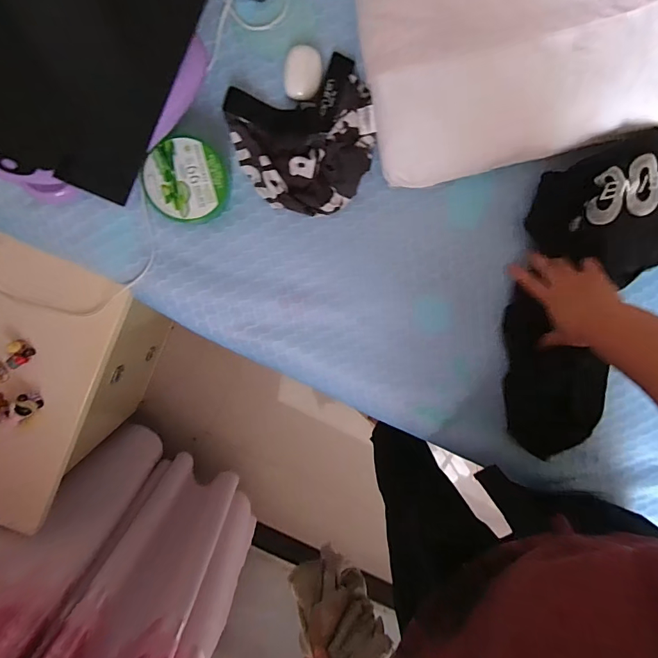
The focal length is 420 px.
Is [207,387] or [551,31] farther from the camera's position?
[207,387]

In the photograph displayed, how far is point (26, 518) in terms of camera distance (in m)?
0.612

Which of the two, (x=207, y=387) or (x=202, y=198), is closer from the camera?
(x=202, y=198)

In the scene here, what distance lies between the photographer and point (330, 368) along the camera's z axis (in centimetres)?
61.2

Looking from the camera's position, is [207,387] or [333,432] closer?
[207,387]

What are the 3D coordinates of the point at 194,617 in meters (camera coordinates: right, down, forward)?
(-0.221, 0.474, 0.702)

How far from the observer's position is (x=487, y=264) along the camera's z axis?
1.862 ft

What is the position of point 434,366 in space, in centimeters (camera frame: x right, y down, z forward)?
(15.1, 5.4, 60.8)

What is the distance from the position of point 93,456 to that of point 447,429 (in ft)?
2.318

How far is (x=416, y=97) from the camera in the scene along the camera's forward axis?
480mm

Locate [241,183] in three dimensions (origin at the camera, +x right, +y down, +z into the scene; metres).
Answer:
(-0.112, -0.187, 0.540)

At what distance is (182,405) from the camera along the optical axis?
1.105 meters

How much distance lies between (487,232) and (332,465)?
40.48 inches

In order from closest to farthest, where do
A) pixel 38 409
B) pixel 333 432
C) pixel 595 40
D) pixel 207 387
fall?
1. pixel 595 40
2. pixel 38 409
3. pixel 207 387
4. pixel 333 432

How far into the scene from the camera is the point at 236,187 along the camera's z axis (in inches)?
21.40

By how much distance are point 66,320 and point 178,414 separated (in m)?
0.564

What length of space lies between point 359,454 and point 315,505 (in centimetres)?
22.3

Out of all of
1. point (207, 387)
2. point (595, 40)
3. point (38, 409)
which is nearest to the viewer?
point (595, 40)

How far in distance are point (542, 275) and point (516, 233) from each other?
0.066 metres

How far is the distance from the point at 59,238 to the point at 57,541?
0.473 metres

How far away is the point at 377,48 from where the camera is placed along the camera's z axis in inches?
18.53

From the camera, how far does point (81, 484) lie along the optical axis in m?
0.797

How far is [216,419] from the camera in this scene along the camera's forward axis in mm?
1179
